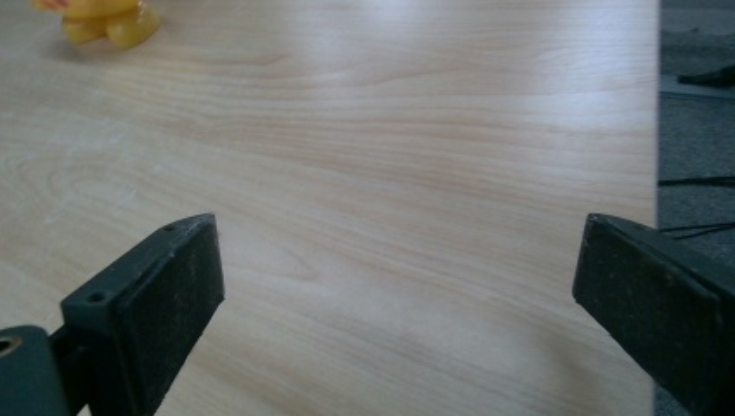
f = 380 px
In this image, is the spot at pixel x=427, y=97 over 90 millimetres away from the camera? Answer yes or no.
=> Yes
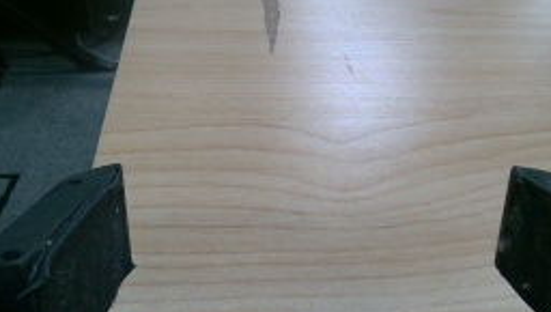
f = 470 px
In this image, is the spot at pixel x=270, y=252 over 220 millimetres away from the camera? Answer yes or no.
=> No
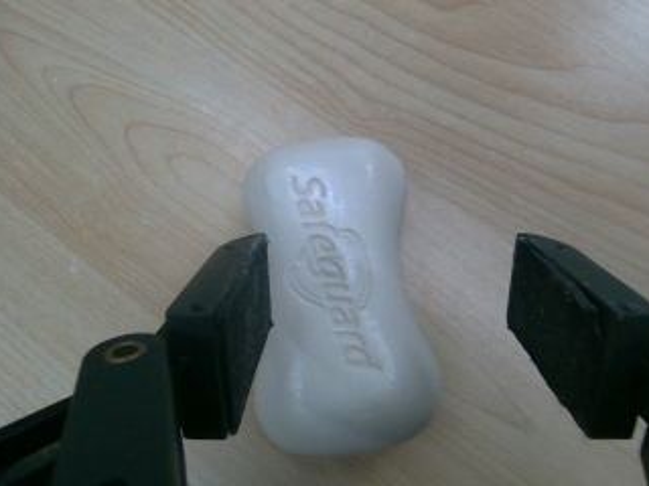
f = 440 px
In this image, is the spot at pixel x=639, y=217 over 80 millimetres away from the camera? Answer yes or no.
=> Yes
